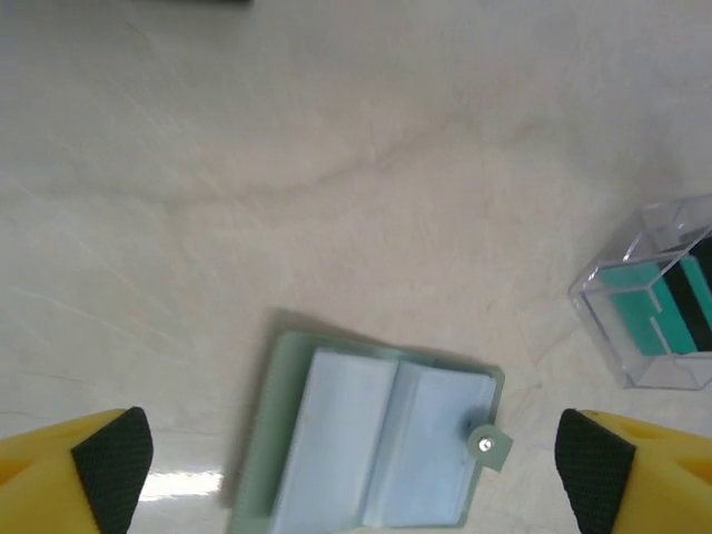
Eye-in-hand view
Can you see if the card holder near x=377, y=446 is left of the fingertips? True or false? False.
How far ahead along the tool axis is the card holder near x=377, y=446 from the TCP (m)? It's 0.104 metres.
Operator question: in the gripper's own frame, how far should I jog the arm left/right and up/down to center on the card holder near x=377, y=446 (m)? The gripper should go 0.015 metres right and 0.121 metres down.
